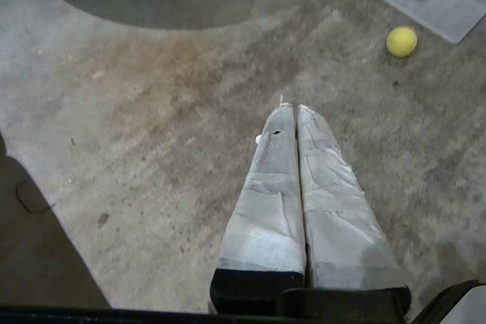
Q: Which way should the fuzzy yellow-green tennis ball slide to get closer to the centre of the photo, left or right?
A: left
Q: Which way, left or right, should you tell someone standing behind the camera and facing the same way to turn so the fuzzy yellow-green tennis ball is straight ahead?
A: right
